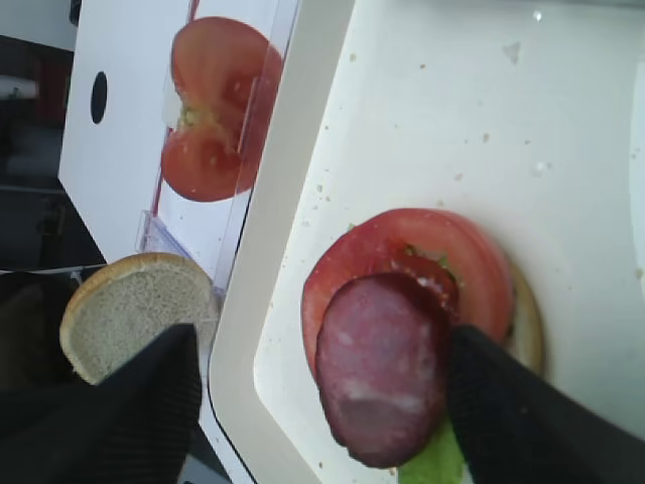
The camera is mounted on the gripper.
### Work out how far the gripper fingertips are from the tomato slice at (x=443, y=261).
The fingertips are 5.9 centimeters from the tomato slice at (x=443, y=261).

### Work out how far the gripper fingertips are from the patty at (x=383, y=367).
The fingertips are 3.4 centimeters from the patty at (x=383, y=367).

